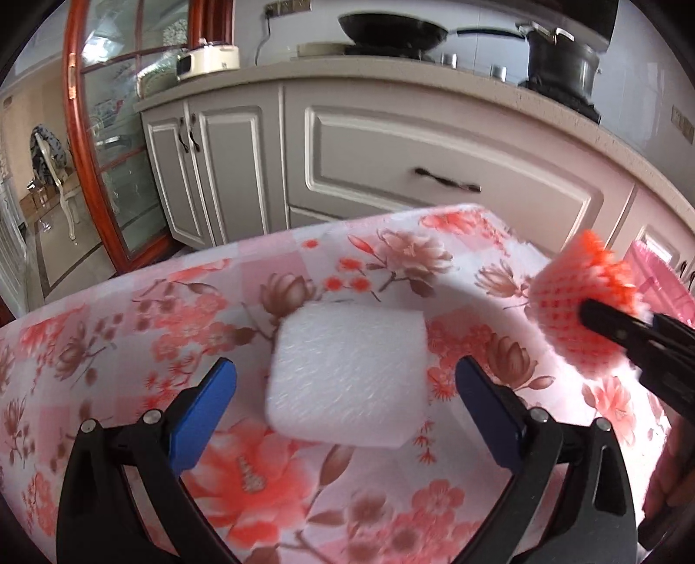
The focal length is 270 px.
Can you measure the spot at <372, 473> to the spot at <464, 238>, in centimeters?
25.7 centimeters
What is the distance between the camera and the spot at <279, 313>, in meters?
0.193 meters
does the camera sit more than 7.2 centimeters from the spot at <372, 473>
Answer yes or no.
yes
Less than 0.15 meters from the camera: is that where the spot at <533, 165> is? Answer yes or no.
no
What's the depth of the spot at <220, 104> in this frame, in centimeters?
53.5 centimeters
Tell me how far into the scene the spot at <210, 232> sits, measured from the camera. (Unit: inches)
36.6 inches
